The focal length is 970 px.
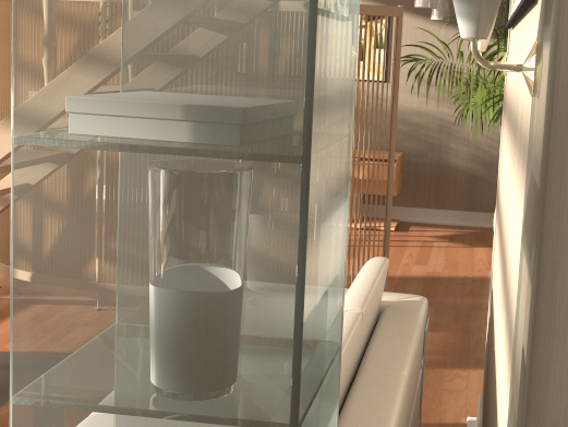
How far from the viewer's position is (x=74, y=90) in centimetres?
114

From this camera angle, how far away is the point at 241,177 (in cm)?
112

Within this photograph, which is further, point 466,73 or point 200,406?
point 466,73

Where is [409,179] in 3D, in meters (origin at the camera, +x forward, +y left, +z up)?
(8.20, -1.07, 0.29)

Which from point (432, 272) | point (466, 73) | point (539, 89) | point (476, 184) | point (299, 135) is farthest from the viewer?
point (476, 184)

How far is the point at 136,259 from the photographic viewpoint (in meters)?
1.16

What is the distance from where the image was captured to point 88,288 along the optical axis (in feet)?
3.87

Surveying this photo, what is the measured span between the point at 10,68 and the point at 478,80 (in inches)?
132

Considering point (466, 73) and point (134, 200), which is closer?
point (134, 200)

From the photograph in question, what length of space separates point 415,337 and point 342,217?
1.56 metres

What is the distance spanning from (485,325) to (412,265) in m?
1.43

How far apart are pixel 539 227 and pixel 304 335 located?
0.32 metres

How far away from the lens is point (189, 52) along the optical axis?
1.11 meters

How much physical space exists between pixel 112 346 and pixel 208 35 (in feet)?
1.27

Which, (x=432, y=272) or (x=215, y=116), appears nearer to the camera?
(x=215, y=116)

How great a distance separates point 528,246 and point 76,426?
2.16 ft

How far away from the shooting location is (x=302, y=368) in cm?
115

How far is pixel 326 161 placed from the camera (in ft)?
3.98

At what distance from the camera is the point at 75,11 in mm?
1128

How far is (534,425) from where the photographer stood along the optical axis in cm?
104

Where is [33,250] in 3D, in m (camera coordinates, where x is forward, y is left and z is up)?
(1.19, 0.30, -0.04)

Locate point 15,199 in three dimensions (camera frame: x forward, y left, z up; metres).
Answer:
(1.18, 0.32, 0.02)

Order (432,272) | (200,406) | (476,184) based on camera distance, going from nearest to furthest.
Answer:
1. (200,406)
2. (432,272)
3. (476,184)
